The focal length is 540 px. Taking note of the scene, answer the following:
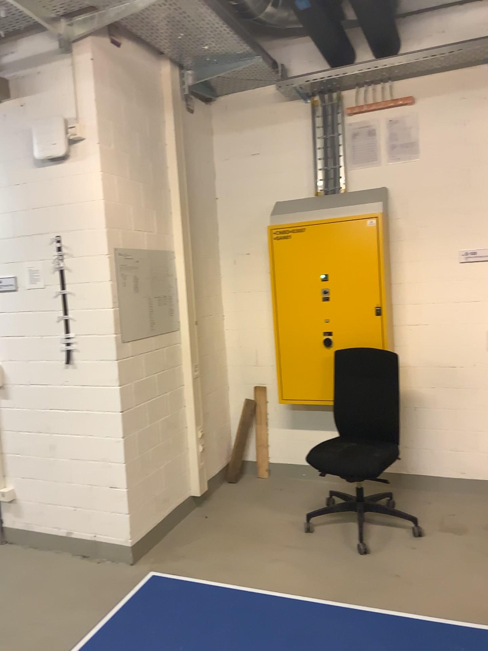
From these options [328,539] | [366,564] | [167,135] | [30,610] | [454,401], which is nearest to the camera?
[30,610]

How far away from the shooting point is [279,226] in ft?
12.6

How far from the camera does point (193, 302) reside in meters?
3.94

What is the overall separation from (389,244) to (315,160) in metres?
0.82

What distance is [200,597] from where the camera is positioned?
145 centimetres

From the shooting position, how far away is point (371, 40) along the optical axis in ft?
11.2

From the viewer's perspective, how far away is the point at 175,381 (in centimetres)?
363

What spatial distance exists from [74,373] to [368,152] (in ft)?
8.21

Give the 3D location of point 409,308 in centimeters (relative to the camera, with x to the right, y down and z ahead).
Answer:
(118, -8, 383)

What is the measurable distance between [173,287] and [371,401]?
1499 millimetres

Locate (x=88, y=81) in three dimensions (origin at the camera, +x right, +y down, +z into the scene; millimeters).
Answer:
(-825, -1269, 2896)

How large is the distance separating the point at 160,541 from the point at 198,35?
9.97 feet

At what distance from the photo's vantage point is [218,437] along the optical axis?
14.0 feet

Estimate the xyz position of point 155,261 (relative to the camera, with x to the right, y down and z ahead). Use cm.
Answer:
(-55, -35, 340)

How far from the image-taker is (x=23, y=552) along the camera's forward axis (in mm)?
3316

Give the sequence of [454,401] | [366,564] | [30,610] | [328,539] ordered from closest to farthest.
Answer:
1. [30,610]
2. [366,564]
3. [328,539]
4. [454,401]

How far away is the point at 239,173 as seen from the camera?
4238 mm

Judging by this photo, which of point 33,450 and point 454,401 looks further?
point 454,401

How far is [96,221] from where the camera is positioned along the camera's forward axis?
9.73 feet

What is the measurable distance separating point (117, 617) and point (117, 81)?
9.25ft

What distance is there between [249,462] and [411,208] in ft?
7.77

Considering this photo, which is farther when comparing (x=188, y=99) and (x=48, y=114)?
(x=188, y=99)

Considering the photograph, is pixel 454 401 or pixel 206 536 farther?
pixel 454 401
